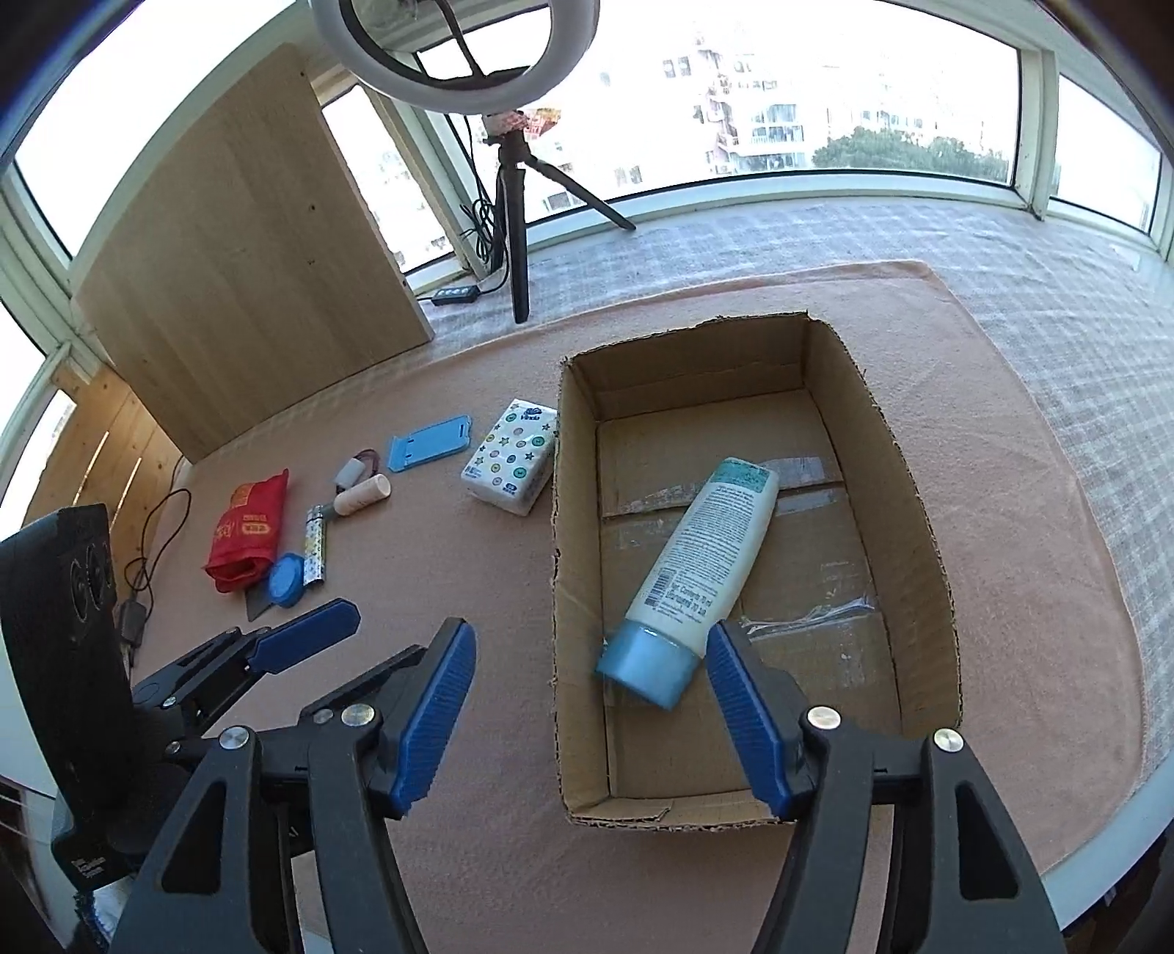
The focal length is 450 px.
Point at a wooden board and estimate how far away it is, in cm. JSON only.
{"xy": [246, 282], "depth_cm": 36.5}
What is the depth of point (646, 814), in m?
0.152
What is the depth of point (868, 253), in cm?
34.9
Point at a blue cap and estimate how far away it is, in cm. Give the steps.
Position in the image: (642, 657)
Edges: (632, 691), (662, 634)
Apparent span = √((662 − 632)² + (691 − 634)²) = 64 px
True span ≈ 3.0 cm
Distance = focal length × true span ÷ apparent span = 450 × 3.0 ÷ 64 = 21.1 cm
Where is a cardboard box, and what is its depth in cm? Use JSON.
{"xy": [845, 604], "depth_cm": 21.0}
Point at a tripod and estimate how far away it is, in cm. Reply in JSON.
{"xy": [515, 153], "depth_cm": 32.8}
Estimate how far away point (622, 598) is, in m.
0.252
